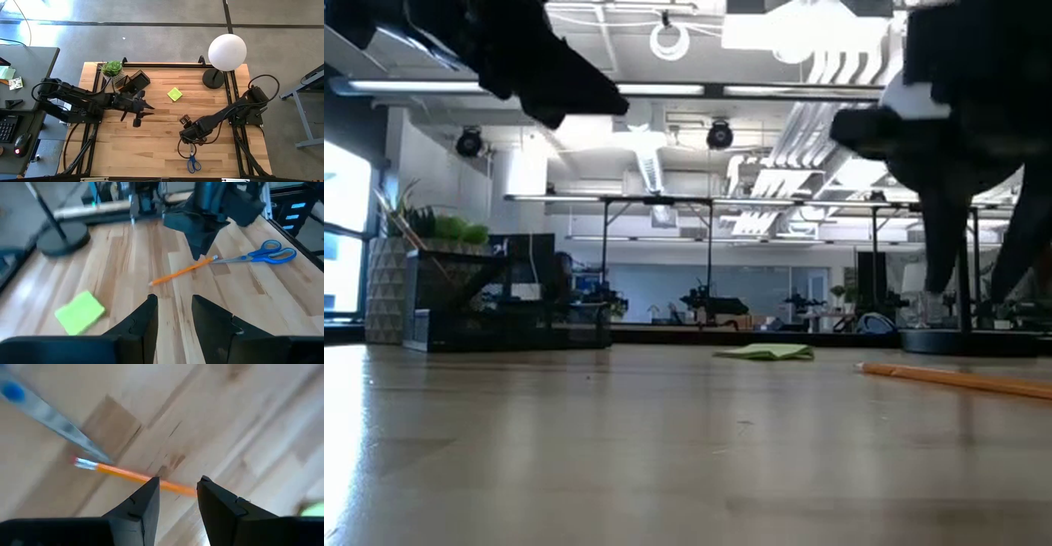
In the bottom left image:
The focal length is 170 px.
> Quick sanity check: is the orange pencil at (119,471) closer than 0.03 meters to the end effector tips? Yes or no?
no
